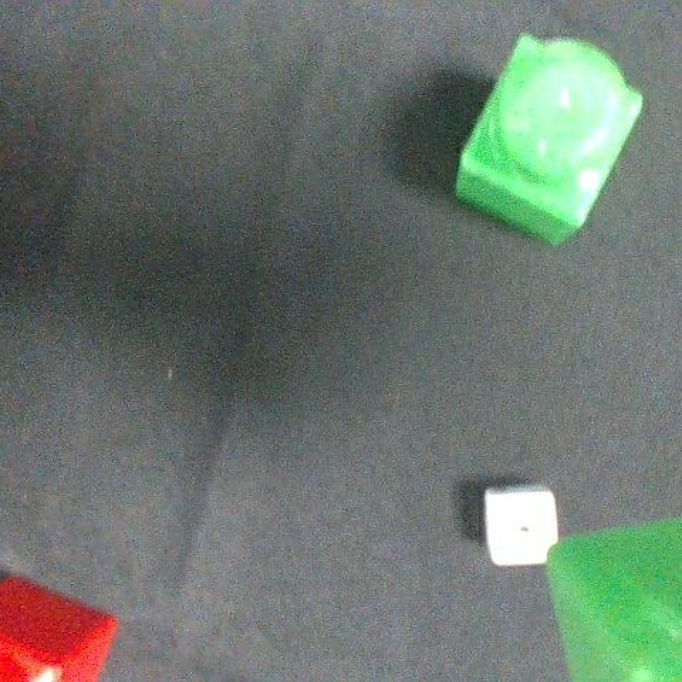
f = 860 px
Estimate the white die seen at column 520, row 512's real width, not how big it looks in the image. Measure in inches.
About 0.7 inches.
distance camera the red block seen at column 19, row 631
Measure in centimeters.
Close to 20.8 centimeters.
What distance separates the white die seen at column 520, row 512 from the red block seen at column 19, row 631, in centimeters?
Roughly 12.4 centimeters.
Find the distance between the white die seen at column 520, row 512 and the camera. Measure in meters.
0.217 meters, roughly.
